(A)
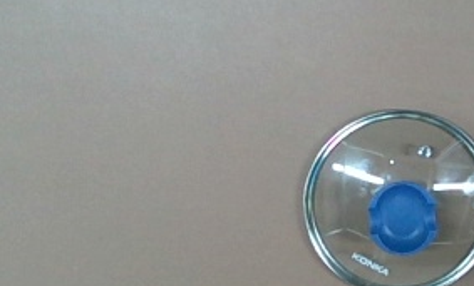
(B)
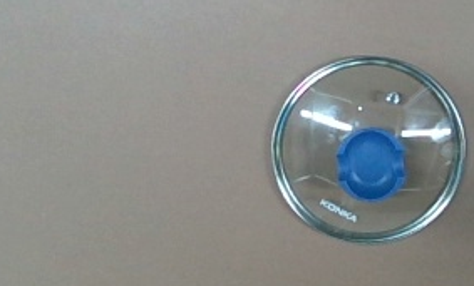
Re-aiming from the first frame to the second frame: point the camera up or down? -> down
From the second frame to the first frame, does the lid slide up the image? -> no
